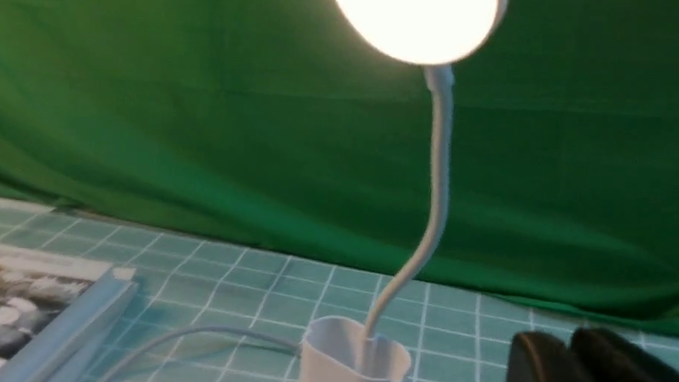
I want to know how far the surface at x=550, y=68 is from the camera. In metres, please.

The surface at x=550, y=68 sits about 0.589m away.

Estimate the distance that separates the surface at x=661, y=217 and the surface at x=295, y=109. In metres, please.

The distance is about 0.346m.

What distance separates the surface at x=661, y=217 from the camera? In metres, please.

0.602m from the camera.

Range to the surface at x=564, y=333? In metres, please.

Estimated at 0.605m.

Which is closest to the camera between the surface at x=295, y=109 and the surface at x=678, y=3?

The nearer one is the surface at x=678, y=3.

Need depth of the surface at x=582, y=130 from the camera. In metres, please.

Roughly 0.597m.

